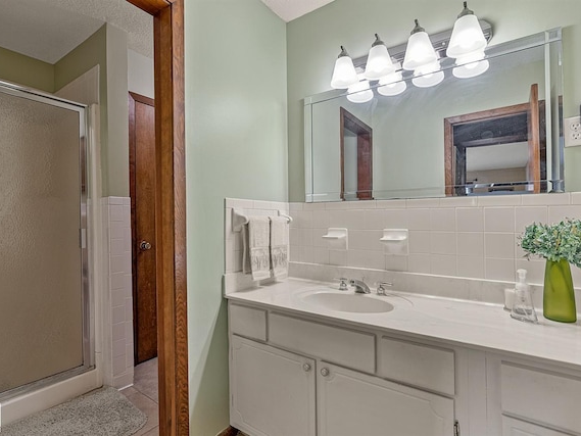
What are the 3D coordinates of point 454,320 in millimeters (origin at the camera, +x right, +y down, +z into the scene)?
(603, 375, 1124)

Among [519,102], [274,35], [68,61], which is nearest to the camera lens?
[519,102]

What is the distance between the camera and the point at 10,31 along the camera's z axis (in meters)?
2.08

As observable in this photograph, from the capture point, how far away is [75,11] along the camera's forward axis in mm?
1938

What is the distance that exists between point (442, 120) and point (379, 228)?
0.61m

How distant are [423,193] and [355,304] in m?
0.65

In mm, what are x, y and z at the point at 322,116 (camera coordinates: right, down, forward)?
(190, -613, 1851)

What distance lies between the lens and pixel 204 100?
1468 millimetres

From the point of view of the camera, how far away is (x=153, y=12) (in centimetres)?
135

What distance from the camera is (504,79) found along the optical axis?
1.33 m

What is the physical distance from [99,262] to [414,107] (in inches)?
85.1

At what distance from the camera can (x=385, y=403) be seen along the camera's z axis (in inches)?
42.6

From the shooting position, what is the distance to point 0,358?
1792 millimetres

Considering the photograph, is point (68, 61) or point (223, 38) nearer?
point (223, 38)

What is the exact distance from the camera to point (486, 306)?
129 cm

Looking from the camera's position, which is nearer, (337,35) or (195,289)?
(195,289)

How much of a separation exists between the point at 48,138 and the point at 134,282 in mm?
1145

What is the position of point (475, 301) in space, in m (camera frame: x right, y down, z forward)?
(0.81, 0.37, 1.35)

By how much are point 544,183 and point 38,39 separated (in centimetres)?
320

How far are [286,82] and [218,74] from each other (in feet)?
1.96

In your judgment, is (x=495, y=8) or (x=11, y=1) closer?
(x=495, y=8)

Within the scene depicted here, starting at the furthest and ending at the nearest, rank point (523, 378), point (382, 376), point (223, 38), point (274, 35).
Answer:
point (274, 35) → point (223, 38) → point (382, 376) → point (523, 378)

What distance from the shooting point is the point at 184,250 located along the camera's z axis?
4.43 feet
